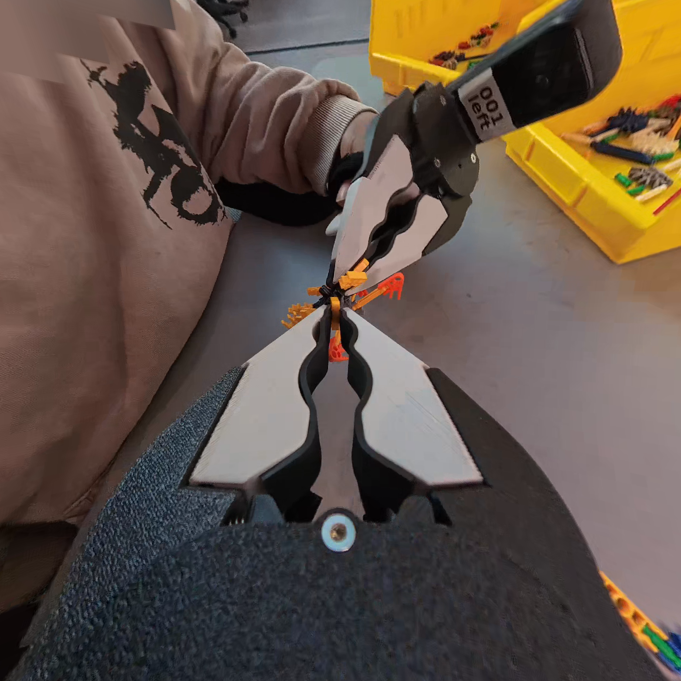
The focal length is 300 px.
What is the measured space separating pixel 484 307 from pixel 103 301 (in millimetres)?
299

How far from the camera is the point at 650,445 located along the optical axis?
194 millimetres

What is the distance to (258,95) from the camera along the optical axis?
283 mm

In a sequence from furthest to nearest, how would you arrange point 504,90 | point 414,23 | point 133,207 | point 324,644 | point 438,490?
point 414,23, point 133,207, point 504,90, point 438,490, point 324,644

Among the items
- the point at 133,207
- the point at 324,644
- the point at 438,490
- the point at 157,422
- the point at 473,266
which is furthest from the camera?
the point at 473,266

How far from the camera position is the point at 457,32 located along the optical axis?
478 millimetres

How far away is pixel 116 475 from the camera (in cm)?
22.6

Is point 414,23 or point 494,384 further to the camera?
point 414,23

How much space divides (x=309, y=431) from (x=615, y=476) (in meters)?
0.223

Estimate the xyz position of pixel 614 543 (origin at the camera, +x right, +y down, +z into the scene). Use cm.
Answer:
(15.9, 11.8, 17.3)

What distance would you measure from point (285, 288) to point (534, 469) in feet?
0.865

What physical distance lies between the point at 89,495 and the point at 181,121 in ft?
1.161

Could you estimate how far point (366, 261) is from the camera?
16.9 centimetres

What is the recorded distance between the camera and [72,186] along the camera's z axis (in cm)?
19.4

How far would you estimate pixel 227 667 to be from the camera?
0.038 m

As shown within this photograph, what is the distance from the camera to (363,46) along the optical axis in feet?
7.360

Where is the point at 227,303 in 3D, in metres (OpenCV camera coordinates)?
(-0.112, -0.037, 0.297)

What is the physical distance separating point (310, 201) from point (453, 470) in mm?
330

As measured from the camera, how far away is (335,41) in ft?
7.723

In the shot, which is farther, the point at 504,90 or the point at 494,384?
the point at 494,384

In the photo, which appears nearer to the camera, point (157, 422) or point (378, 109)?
point (157, 422)

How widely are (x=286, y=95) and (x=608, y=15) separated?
0.222 meters

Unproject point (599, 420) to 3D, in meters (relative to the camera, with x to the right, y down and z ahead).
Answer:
(0.178, 0.055, 0.205)
